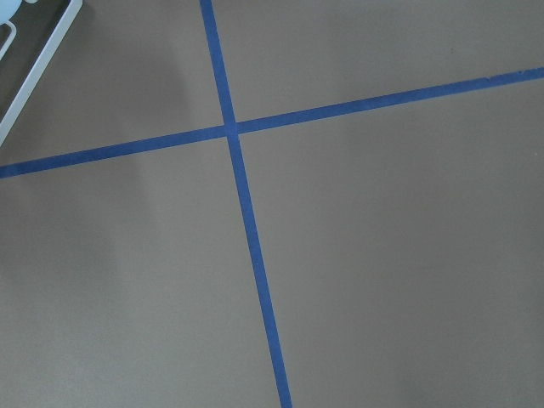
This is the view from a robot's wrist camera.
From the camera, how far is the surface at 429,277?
35.9 cm
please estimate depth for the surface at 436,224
35.7 cm
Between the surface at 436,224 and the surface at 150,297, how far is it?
26.1 cm
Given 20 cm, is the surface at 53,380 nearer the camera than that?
No
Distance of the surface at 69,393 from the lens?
33.7 cm
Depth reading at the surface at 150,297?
34.0 cm
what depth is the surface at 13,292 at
33.0 cm
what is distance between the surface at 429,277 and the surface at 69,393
33.2 cm
